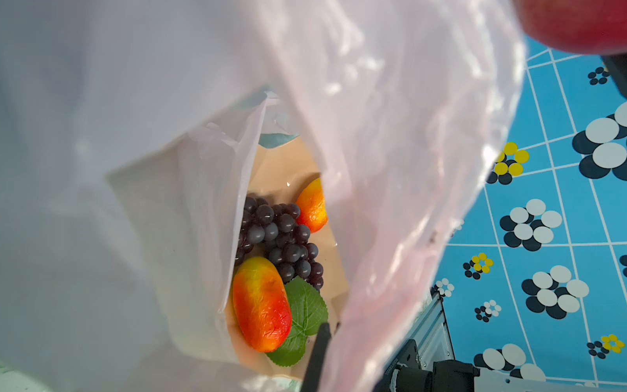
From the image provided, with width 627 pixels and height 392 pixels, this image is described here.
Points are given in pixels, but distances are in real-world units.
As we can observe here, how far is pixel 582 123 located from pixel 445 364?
52.8 cm

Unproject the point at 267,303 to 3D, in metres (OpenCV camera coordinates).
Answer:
(-0.038, 0.086, 0.233)

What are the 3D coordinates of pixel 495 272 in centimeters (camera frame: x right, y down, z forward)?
(44.9, 17.6, 62.5)

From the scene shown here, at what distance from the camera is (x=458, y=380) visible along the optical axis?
15.11 inches

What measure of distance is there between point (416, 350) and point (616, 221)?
46.3 centimetres

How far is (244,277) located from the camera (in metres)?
0.249

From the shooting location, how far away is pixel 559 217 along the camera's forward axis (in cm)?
53.8

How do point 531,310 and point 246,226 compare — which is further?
point 531,310

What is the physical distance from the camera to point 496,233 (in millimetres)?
616

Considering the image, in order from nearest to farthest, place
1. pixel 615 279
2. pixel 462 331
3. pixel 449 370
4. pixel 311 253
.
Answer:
pixel 311 253 < pixel 449 370 < pixel 615 279 < pixel 462 331

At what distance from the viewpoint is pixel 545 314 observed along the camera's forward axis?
1.864ft

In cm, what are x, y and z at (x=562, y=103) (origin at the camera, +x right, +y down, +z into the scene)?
(53.2, -18.3, 51.8)

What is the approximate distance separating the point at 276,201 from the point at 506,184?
568mm

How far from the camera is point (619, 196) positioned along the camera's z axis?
475 mm

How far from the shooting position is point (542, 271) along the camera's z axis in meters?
0.565

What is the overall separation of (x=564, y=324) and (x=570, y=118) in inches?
16.43

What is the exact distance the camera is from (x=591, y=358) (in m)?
0.525

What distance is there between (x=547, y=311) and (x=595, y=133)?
0.371 m

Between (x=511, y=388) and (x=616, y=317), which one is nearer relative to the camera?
(x=511, y=388)

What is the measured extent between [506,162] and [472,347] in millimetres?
455

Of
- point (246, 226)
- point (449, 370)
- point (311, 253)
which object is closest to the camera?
point (246, 226)

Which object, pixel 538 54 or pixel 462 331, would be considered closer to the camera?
pixel 538 54

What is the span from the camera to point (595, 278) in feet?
1.670
